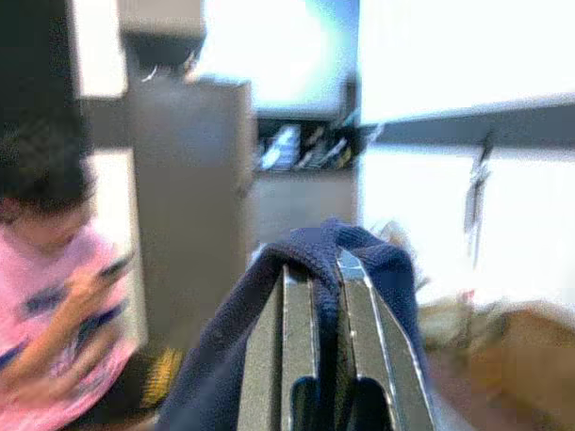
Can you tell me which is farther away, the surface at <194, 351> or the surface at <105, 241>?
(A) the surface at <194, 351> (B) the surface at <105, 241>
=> (B) the surface at <105, 241>
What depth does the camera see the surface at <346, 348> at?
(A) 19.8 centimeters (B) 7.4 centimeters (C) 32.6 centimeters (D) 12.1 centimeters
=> (B) 7.4 centimeters
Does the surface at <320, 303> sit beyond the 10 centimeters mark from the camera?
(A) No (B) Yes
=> (A) No
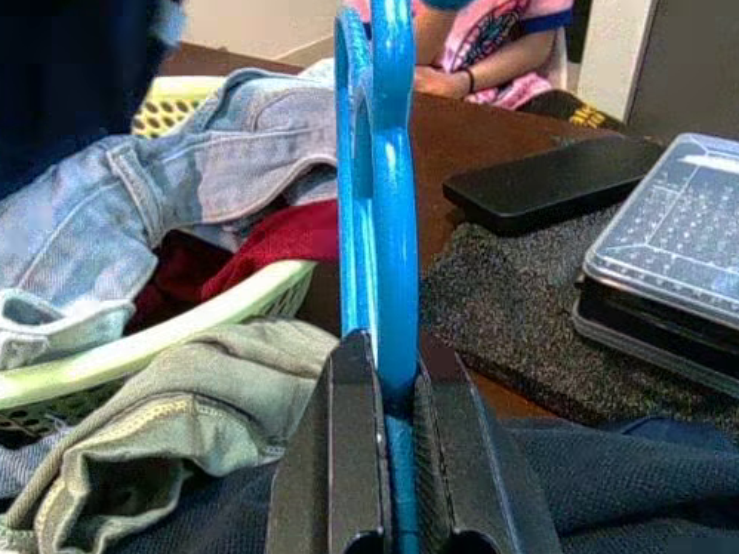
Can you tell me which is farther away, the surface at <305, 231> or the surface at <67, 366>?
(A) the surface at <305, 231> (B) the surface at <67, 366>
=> (A) the surface at <305, 231>
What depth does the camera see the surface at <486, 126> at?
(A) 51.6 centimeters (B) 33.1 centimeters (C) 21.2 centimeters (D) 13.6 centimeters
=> (A) 51.6 centimeters
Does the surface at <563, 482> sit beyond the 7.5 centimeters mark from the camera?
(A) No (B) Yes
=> (B) Yes
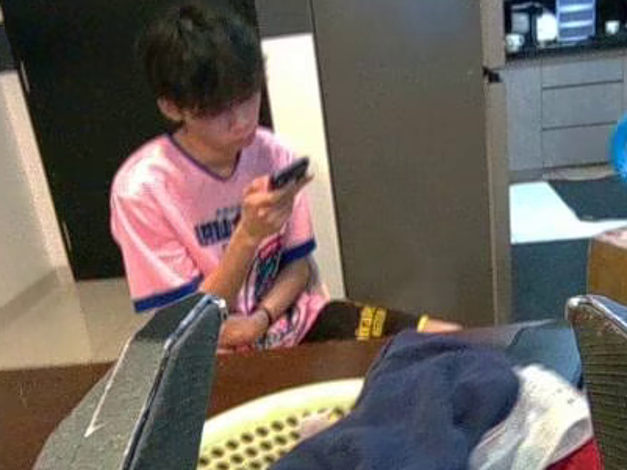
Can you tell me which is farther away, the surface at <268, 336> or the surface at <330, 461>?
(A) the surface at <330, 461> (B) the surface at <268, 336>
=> (B) the surface at <268, 336>
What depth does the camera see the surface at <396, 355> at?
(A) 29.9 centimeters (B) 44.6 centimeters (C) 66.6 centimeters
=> (B) 44.6 centimeters
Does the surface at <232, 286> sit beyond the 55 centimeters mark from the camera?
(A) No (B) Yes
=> (B) Yes
